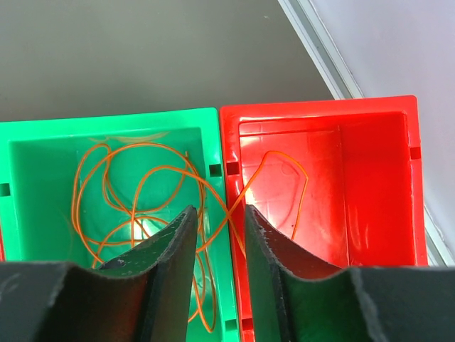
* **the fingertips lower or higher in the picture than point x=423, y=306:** higher
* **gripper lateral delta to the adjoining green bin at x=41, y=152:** 0.112m to the left
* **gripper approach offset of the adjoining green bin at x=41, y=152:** 0.040m
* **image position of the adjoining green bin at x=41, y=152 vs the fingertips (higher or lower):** higher
